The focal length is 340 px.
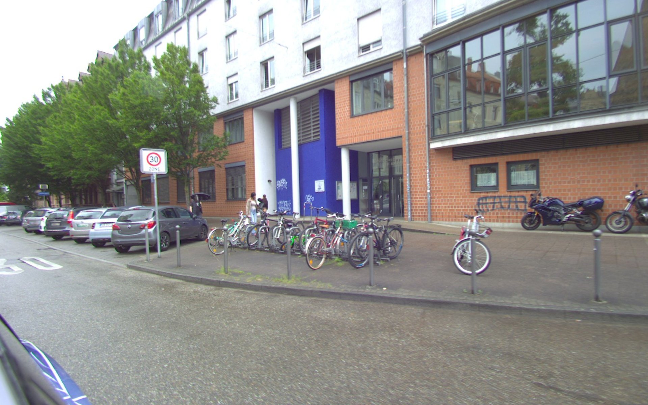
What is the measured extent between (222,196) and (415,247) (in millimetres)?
18051

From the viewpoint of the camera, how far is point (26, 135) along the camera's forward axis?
3167cm

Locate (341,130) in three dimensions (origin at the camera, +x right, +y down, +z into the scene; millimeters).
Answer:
(1113, -3433, 16740)

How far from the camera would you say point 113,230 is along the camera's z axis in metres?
10.8

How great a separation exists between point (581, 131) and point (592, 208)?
247cm

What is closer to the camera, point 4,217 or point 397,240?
point 397,240

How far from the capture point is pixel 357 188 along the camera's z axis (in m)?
19.4

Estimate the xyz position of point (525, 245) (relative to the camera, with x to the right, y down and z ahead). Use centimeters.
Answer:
(489, 101, 798)

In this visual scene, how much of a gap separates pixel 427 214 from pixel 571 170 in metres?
5.01

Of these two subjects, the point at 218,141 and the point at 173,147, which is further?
the point at 218,141

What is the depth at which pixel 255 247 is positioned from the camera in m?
9.66

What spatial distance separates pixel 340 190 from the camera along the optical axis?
61.1 ft

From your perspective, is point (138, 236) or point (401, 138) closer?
point (138, 236)

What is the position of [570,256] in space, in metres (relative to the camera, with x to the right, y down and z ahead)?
(4.99, 1.06, 6.67)

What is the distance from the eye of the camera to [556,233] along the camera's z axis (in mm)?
9669

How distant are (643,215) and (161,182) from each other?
31.3 meters

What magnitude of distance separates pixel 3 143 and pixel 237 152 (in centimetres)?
3063

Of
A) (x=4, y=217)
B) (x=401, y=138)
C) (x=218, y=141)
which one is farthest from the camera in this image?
(x=4, y=217)

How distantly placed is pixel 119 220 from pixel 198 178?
1573 centimetres

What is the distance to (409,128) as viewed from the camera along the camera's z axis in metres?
14.3

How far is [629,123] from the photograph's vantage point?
988cm

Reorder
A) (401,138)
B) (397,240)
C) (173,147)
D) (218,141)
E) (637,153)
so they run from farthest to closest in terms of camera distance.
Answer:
(218,141)
(173,147)
(401,138)
(637,153)
(397,240)

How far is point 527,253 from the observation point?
7.12 metres
